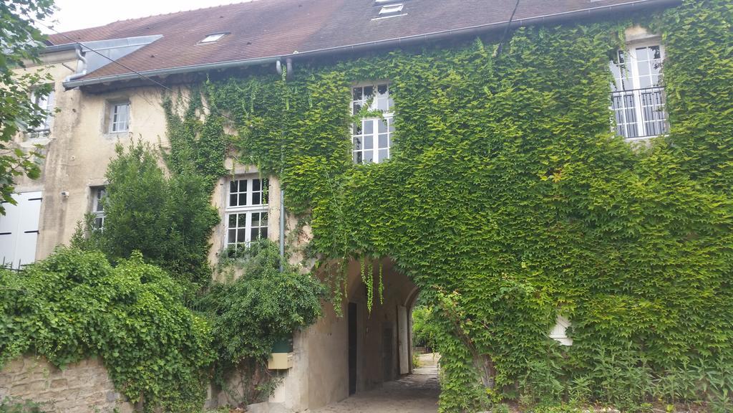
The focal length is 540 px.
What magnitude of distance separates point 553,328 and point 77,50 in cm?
1097

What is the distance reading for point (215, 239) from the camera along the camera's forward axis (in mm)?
10031

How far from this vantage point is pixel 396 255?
894cm

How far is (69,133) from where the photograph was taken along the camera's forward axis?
439 inches

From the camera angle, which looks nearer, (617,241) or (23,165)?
(23,165)

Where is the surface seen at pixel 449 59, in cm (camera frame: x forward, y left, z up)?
(963, -148, 264)

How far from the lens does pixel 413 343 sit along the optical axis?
25266 millimetres

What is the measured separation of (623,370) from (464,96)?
16.4 feet

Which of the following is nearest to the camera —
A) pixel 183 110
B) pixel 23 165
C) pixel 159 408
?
pixel 23 165

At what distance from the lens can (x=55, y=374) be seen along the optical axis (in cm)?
626

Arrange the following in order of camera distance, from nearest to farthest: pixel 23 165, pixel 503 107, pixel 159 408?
pixel 23 165 < pixel 159 408 < pixel 503 107

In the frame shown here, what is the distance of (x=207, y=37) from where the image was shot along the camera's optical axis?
42.6ft

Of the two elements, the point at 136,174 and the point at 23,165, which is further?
the point at 136,174

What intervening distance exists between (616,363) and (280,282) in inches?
207

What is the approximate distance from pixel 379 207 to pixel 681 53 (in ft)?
18.0

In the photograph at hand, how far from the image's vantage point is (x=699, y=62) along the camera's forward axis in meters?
8.56

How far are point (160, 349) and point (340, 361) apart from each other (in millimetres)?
4563

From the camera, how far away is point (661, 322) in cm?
775

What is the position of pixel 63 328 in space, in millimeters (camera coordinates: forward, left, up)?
(6102, 3441, -1377)

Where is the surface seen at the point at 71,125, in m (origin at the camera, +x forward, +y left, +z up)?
(11.16, 6.13, 1.67)

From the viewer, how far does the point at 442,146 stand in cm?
912

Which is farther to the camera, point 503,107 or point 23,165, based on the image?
point 503,107

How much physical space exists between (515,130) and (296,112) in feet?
13.1
